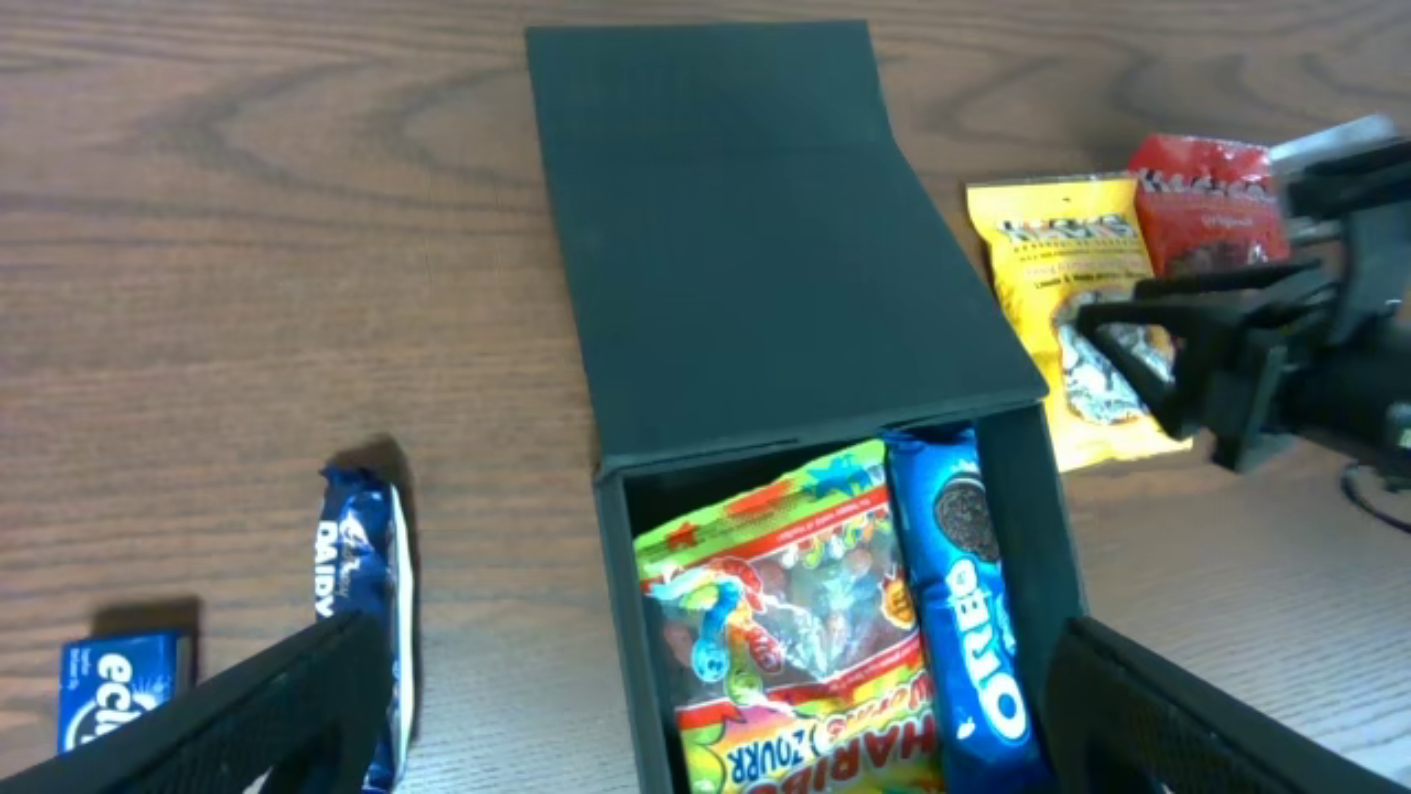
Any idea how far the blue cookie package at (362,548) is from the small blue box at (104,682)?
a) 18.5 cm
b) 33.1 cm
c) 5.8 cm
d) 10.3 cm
d

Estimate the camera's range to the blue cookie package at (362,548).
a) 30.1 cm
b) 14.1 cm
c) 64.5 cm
a

